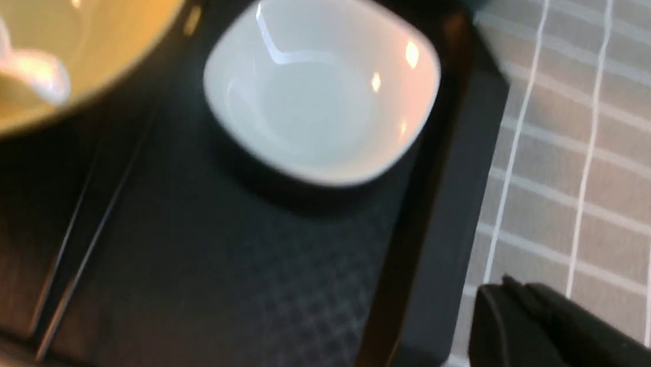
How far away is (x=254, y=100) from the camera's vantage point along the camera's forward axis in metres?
0.34

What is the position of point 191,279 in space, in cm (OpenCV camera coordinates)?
(-7.4, 5.3, 29.0)

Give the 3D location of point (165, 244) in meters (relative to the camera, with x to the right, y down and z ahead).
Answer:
(-0.091, 0.034, 0.297)

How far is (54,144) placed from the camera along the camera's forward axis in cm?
31.4

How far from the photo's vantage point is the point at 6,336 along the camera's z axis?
265mm

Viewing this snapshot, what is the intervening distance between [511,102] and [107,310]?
0.975 feet

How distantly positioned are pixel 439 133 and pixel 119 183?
0.20 meters

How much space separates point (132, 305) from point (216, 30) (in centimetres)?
19.3

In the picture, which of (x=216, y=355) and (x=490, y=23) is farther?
(x=490, y=23)

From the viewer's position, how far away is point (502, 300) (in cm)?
9.3

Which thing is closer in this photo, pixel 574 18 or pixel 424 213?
pixel 424 213

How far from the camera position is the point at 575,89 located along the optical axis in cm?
39.4

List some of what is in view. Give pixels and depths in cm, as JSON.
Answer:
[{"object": "grey table", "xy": [577, 141], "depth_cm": 37.4}, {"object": "plate", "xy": [316, 84], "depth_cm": 35.0}]

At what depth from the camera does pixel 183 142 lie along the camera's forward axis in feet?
1.07

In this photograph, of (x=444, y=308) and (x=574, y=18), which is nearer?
(x=444, y=308)

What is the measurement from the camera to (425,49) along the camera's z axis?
1.106 feet

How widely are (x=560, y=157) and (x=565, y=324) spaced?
1.011ft

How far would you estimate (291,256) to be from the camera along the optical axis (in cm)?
30.4
